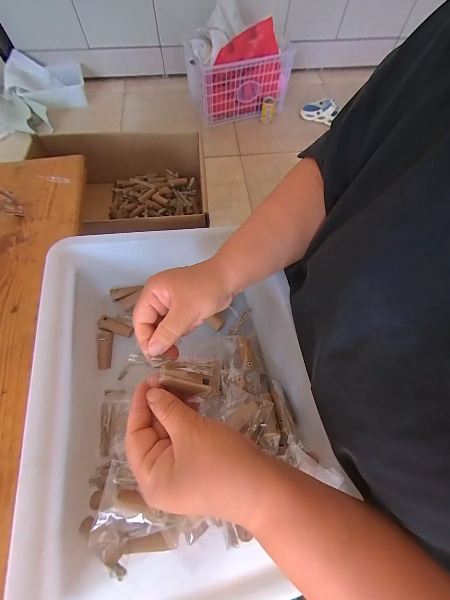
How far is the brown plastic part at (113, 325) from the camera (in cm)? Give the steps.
Edge pixels: (98, 320), (133, 333)
Real size ~ 5.6 cm
Apparent size = sqrt((133 - 98)**2 + (333 - 320)**2) = 37 px
Focal length ~ 240 px
Distance from the camera = focal length * real size / apparent size = 240 * 5.6 / 37 = 36.3 cm
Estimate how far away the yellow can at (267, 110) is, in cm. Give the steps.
Edge pixels: (269, 96), (266, 123)
Real size ~ 14.6 cm
Apparent size = sqrt((269 - 266)**2 + (123 - 96)**2) = 27 px
Distance from the camera = focal length * real size / apparent size = 240 * 14.6 / 27 = 129.8 cm
